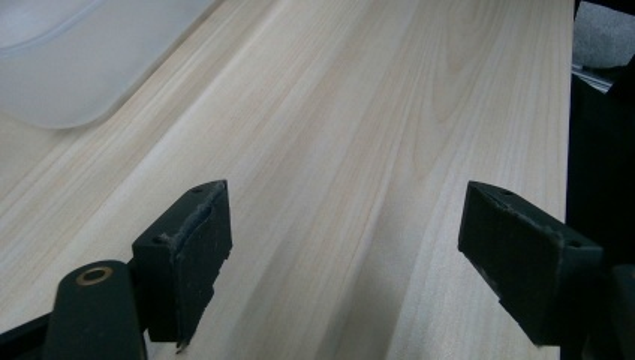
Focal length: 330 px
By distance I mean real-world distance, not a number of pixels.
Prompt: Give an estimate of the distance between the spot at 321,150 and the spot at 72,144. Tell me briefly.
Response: ~11.6 centimetres

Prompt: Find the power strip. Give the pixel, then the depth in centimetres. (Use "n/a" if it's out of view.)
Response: n/a

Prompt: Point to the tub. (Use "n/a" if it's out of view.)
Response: 66,68

